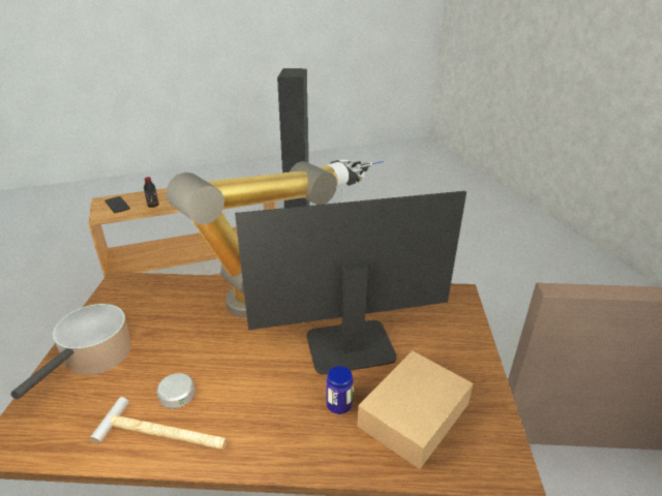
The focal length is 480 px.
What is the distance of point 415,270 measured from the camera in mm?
1216

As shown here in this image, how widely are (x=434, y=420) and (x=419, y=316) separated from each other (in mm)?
427

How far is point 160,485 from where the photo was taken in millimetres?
1003

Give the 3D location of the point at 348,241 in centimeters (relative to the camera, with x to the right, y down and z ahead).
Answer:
(4.0, -1.6, 112.6)

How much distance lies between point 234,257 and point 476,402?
71.2cm

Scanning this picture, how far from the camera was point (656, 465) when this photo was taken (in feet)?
6.074

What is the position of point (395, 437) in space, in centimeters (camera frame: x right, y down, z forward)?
(13.6, 40.0, 102.1)

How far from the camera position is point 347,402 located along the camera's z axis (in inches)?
43.62

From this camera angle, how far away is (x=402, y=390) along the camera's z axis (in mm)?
1099

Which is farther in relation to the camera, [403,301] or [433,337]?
[433,337]

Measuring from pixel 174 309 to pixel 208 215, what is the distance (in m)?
0.419

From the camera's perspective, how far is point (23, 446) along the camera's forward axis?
3.457 feet

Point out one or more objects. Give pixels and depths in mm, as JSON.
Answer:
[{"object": "monitor", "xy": [348, 269], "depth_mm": 1139}, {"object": "pot", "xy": [83, 334], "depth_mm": 1332}, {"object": "hammer", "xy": [151, 429], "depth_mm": 1066}, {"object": "can", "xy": [176, 391], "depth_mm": 1141}]

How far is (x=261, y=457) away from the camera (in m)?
1.035

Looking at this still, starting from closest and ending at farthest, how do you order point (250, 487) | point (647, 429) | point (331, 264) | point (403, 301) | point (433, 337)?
point (250, 487), point (331, 264), point (403, 301), point (433, 337), point (647, 429)

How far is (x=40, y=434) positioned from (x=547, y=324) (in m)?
1.460

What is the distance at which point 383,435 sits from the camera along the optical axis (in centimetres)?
104.8

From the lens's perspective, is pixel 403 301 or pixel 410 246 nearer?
pixel 410 246
